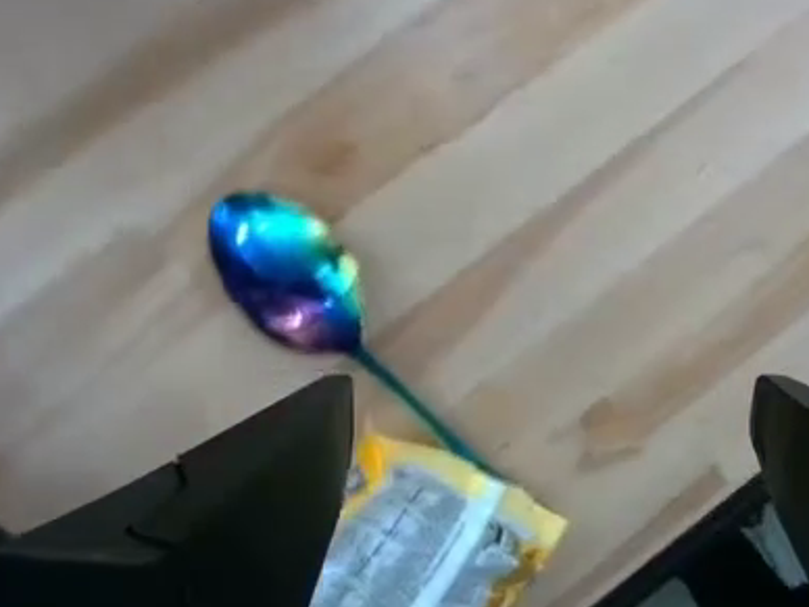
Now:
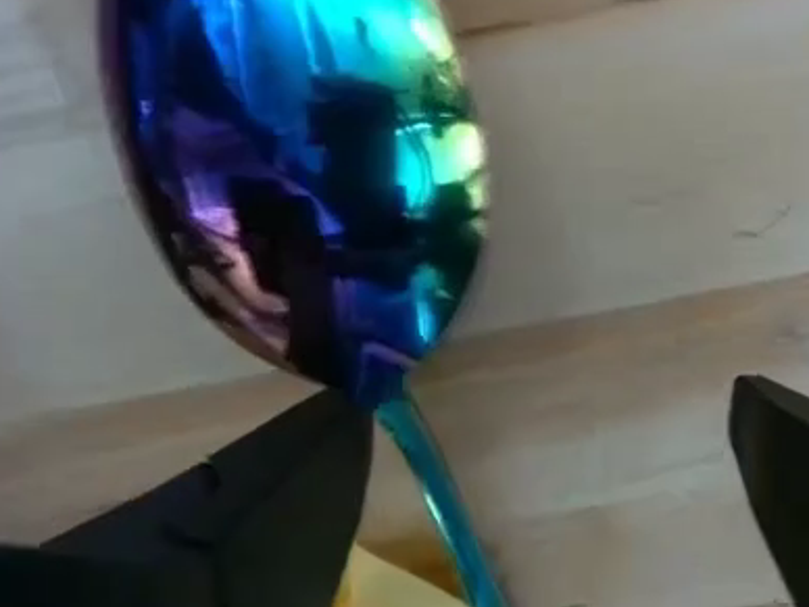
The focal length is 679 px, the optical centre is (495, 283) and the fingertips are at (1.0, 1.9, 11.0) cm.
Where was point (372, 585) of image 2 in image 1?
[393, 445]
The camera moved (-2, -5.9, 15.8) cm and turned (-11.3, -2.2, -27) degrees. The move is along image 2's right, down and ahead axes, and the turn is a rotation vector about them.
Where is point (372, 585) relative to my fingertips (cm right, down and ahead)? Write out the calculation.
Match in image 1: (393, 445)
Lens distortion: small
Corrected for the turn = (393, 445) rotated by (11.3, 2.2, 27) degrees = (390, 257)
Shift in y = 257 - 585 = -328 px
Pixels from centre = 257 - 283 = -26 px
Depth = (focal length * move down - pixels from centre * move ahead) / shift = (679 * (-5.9) - (-26) * 15.8) / (-328) = (-4006.1 - (-410.8)) / (-328) = -3595.3 / (-328) = 11.0 cm
Right of the camera = (x - centre x) * depth / focal length = (372 - 495) * 11.0 / 679 = -2.0 cm
Down from the camera = (y - centre y) * depth / focal length = (585 - 283) * 11.0 / 679 = 4.9 cm
From the fingertips = (right, down, depth) - fingertips = (-2.0, 4.9, 11.0) - (1.0, 1.9, 11.0) = (-3.0, 3.0, 0.0) cm
Would the fingertips close on that exact spot? no
